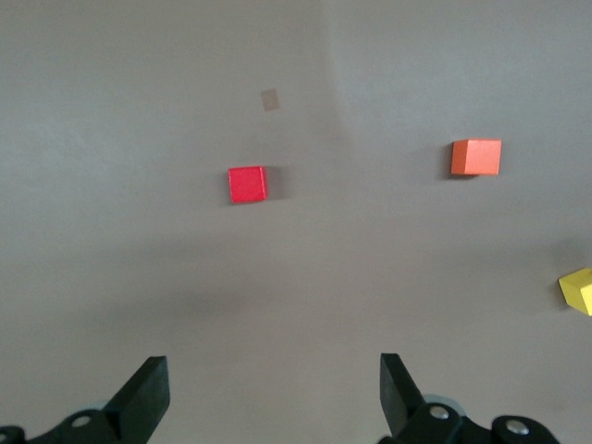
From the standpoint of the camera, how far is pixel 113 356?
0.602m

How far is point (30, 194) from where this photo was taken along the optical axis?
1.819 ft

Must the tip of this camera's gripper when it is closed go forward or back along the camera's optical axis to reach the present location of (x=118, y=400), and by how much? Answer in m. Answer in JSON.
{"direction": "back", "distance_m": 0.048}

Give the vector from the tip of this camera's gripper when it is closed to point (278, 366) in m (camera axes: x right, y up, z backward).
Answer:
(-0.024, -0.176, -0.441)

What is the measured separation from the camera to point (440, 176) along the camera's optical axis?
0.550 m

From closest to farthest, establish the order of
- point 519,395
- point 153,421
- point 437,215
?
1. point 153,421
2. point 437,215
3. point 519,395

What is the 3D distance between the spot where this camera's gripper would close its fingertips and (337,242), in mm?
412

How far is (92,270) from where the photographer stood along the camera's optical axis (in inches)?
22.67

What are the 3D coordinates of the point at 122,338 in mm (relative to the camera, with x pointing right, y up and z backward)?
(-295, -187, -596)

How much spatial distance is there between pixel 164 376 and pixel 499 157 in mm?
512

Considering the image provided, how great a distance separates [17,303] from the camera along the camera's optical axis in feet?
1.920

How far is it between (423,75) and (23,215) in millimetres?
651

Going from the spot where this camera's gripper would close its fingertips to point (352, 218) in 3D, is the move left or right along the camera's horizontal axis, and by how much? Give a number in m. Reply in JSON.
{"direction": "right", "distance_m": 0.095}

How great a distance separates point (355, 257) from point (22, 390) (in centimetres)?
61.3

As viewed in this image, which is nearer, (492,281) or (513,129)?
(513,129)

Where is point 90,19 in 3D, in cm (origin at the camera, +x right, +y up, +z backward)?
(-30.0, 29.7, -51.1)

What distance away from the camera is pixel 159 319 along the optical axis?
590 millimetres

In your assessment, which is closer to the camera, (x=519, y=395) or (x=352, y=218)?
(x=352, y=218)

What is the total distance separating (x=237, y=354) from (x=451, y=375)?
367mm

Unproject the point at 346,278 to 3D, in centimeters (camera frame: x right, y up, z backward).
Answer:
(7.6, -8.5, -57.8)

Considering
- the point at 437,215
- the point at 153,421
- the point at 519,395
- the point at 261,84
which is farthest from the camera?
the point at 519,395

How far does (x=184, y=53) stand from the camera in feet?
1.702

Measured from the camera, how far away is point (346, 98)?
0.530 m

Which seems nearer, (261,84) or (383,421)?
(261,84)

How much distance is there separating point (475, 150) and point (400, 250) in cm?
18.2

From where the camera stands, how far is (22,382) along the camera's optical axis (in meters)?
0.610

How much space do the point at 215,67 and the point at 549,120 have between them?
1.658 feet
